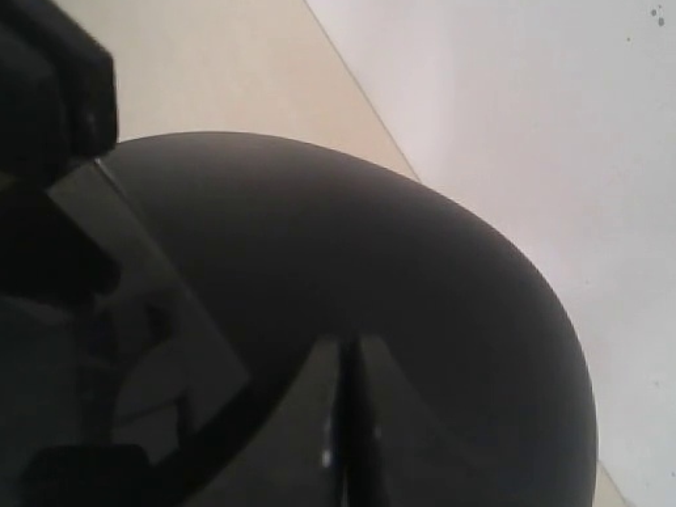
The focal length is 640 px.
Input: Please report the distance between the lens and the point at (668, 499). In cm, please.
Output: 55.9 cm
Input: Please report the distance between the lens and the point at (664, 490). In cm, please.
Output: 55.9 cm
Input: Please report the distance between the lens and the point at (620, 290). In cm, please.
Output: 54.5 cm
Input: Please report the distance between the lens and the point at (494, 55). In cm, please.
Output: 59.1 cm
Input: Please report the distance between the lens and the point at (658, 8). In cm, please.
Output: 44.7 cm
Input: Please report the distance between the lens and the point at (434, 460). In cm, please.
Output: 7.8 cm
